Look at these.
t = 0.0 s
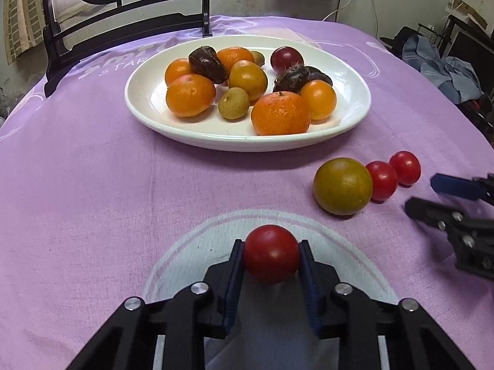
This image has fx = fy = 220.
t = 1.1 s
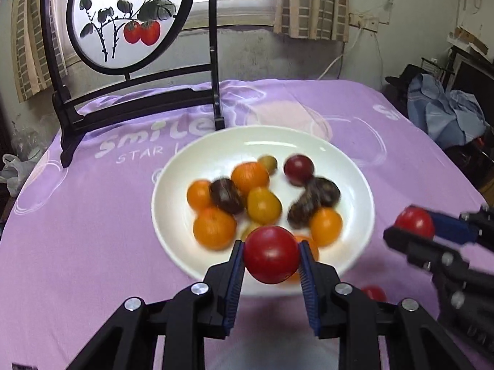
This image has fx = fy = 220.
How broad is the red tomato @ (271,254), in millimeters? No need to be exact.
27

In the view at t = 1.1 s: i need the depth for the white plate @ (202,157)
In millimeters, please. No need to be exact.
296

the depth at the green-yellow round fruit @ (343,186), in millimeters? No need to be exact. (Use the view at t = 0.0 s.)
125

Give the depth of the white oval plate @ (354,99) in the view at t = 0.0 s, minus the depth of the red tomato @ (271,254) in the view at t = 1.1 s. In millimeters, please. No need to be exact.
105

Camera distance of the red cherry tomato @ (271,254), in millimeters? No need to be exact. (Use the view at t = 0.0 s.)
102

